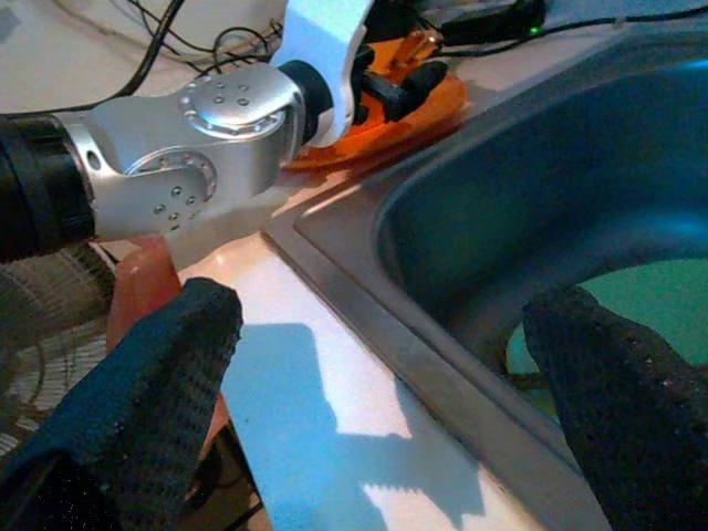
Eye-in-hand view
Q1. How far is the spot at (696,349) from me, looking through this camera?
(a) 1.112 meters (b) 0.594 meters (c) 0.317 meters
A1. c

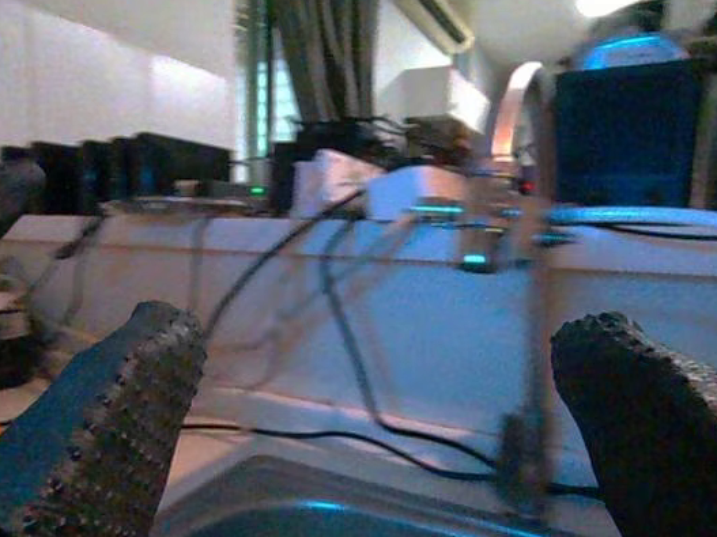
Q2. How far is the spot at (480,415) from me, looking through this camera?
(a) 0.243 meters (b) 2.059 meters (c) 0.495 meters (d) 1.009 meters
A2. c

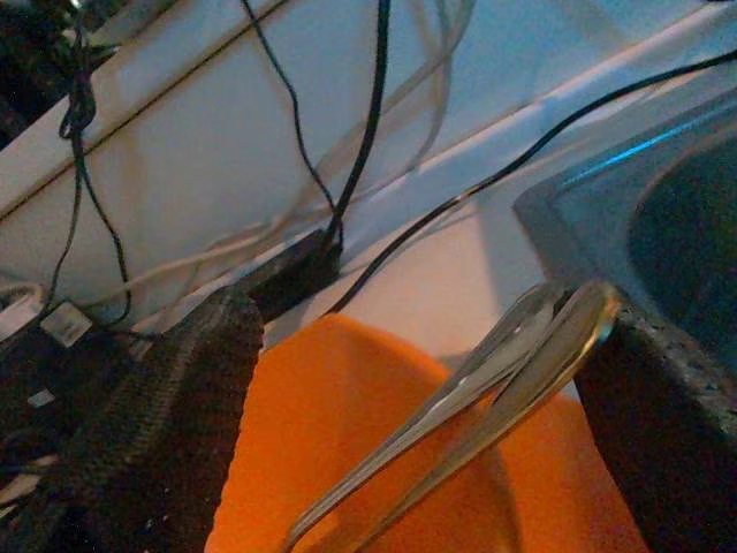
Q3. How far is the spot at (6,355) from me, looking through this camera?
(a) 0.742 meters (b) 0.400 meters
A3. b

